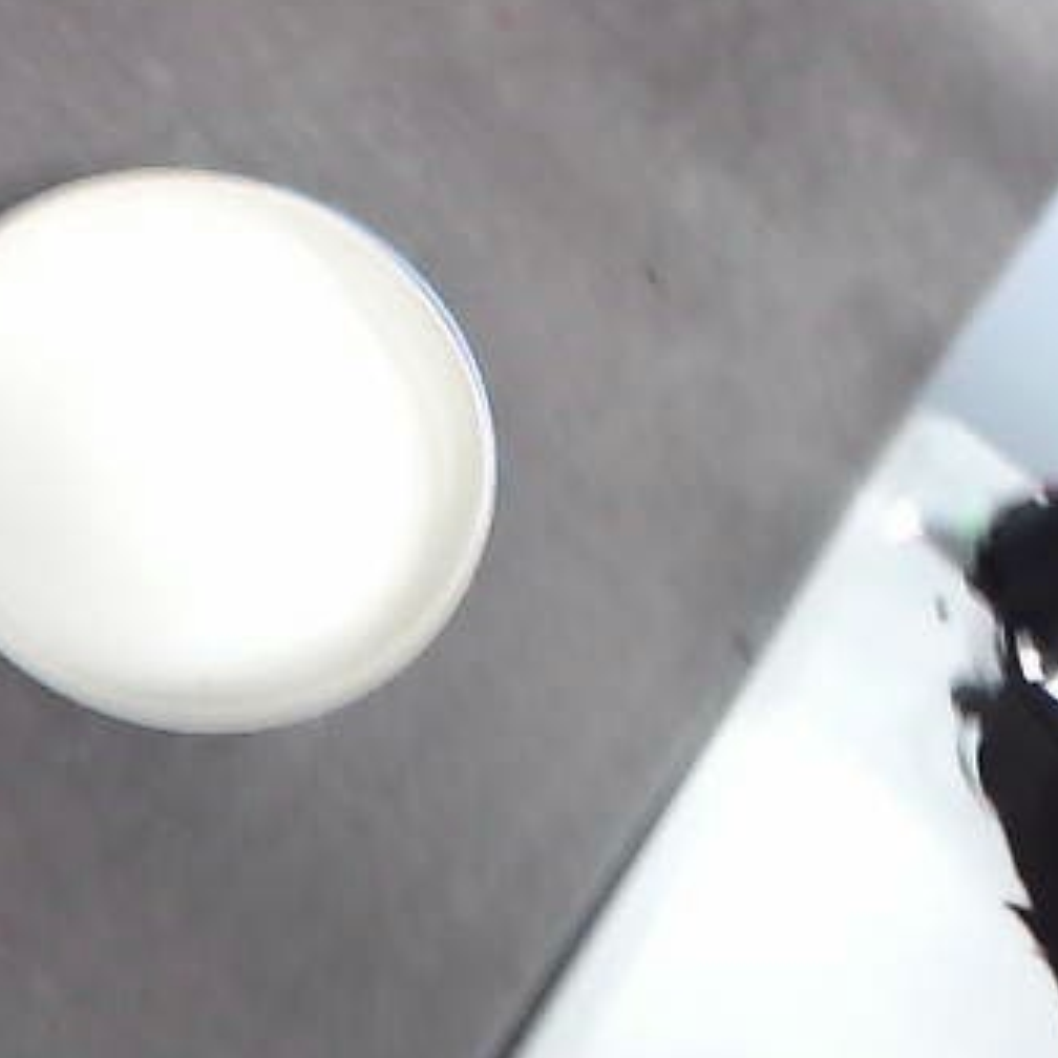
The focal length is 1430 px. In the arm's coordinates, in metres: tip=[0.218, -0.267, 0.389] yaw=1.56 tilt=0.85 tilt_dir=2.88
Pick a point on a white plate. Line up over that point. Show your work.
White plate: pixel (196, 423)
Spot straight below the gripper: (142, 992)
Error right in the picture ≈ -0.001 m
Error up in the picture ≈ 0.183 m
Picture right, in the arm's axes = (cos(yaw), sin(yaw)) = (cos(1.56), sin(1.56)) = (0.011, 1.000)
Picture up, in the arm's axes = (-sin(yaw), cos(yaw)) = (-1.000, 0.011)
Move = error right × picture right + error up × picture up = -0.001 × (0.011, 1.000) + 0.183 × (-1.000, 0.011) = (-0.183, 0.001) m
Target = tip + move = (0.218, -0.267) + (-0.183, 0.001) = (0.035, -0.266) m
Length of the move = √((-0.183)² + 0.001²) = 0.183 m
Lined up to begin with (within 0.02 m)? 0.183 ≥ 0.02, so no
